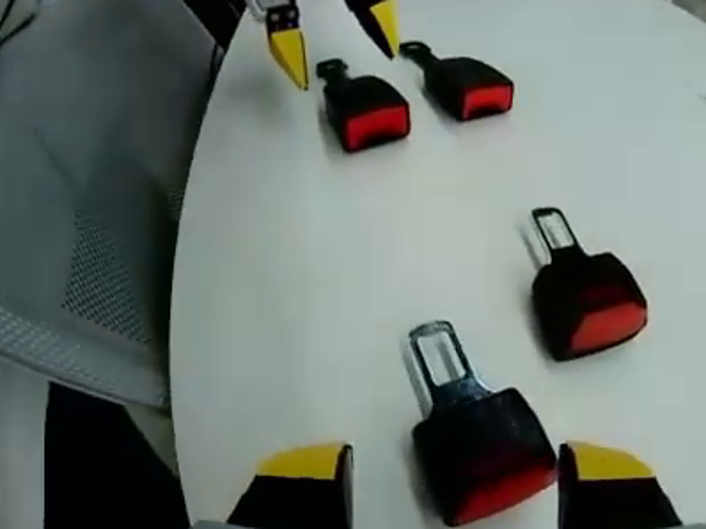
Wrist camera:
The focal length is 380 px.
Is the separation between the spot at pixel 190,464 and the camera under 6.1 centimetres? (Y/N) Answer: N.
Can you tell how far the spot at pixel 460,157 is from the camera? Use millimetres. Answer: 250 millimetres.
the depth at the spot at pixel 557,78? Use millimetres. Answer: 322 millimetres.
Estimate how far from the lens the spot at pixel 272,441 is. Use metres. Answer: 0.156 metres.
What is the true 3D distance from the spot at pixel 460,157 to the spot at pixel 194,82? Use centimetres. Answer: 31.8 centimetres.
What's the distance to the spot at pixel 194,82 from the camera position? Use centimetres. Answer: 37.0 centimetres.
